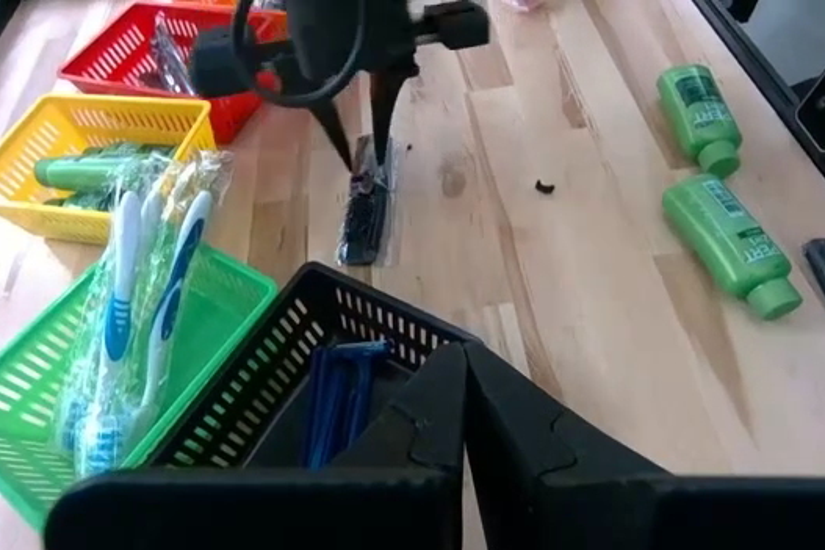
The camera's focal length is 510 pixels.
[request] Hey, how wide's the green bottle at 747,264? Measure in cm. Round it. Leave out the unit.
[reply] 4
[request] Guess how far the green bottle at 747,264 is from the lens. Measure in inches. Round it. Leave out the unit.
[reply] 12
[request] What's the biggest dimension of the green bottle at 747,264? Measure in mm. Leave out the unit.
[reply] 102
